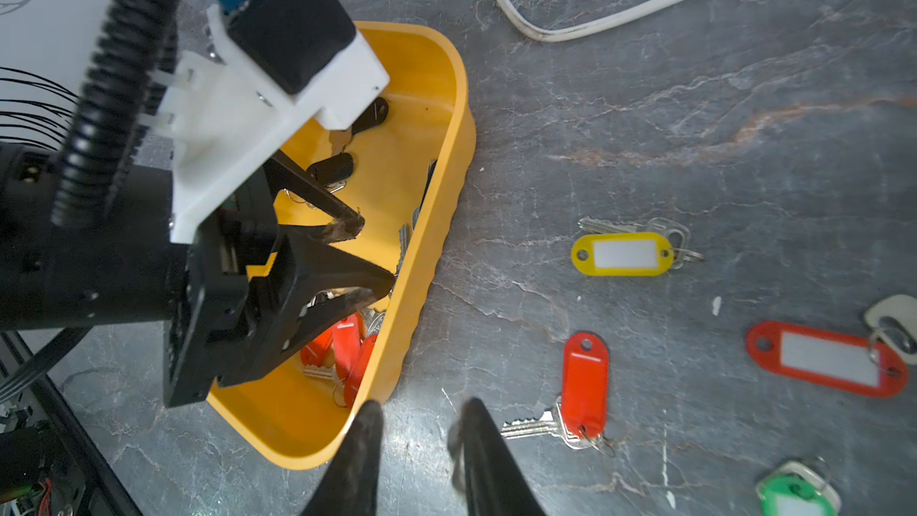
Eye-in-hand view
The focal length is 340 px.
### For the yellow-tagged key, the stationary target, which direction must the green tag be moved horizontally in the image?
left

### Which way in the image, up or down, should the robot move the yellow-tagged key to put it at the green tag?
down

